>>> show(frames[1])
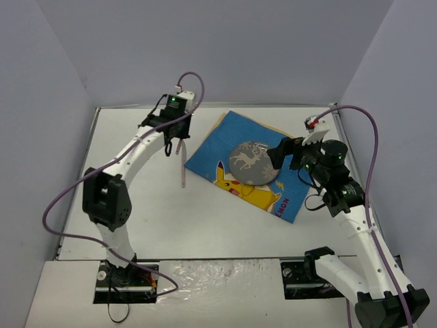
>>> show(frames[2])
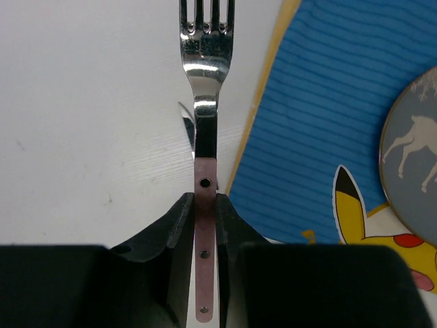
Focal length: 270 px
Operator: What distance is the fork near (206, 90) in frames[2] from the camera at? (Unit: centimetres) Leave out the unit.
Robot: 12.6
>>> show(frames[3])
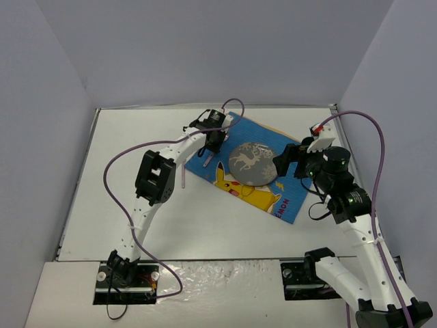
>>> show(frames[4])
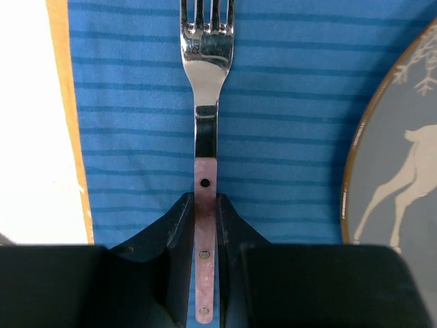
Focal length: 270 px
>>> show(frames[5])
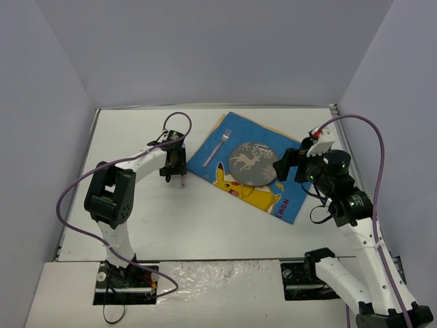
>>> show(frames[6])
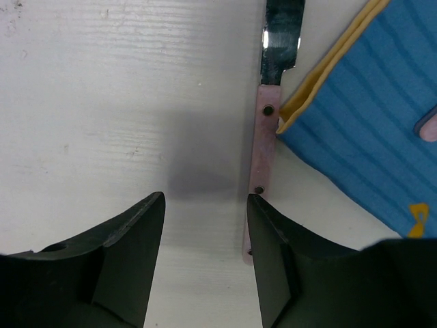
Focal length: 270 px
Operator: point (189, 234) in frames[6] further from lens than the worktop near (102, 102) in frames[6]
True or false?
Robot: True.
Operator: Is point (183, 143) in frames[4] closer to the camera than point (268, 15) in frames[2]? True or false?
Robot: True.
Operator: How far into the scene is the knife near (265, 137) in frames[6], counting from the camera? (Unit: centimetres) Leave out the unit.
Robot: 14.4
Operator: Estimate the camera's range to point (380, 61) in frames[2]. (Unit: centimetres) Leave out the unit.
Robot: 29.5
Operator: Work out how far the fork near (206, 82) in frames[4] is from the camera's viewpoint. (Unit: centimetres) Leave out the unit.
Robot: 12.5
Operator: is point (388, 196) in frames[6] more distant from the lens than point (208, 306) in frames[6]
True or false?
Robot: False.
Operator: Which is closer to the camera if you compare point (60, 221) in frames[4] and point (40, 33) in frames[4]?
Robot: point (40, 33) in frames[4]
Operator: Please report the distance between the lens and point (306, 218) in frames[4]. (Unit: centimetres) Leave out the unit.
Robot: 15.3
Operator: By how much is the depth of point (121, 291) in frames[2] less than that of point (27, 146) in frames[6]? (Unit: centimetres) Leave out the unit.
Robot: 10.7
